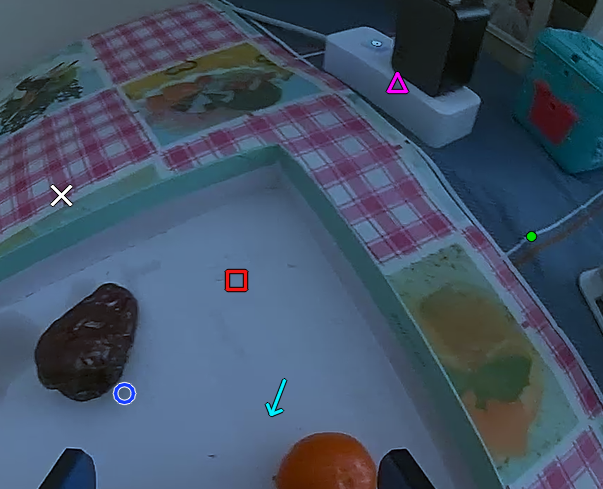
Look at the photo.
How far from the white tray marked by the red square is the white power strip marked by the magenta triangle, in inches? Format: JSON {"value_in": 6.8}
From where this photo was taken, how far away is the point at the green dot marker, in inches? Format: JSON {"value_in": 9.1}
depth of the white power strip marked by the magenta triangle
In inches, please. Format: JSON {"value_in": 10.6}
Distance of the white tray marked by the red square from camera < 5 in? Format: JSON {"value": false}
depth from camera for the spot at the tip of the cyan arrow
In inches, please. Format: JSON {"value_in": 6.5}
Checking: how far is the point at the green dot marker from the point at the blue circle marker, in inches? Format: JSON {"value_in": 9.2}
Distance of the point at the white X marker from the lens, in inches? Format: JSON {"value_in": 9.1}
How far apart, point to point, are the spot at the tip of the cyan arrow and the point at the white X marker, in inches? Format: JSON {"value_in": 7.0}
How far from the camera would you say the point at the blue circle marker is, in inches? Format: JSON {"value_in": 6.6}
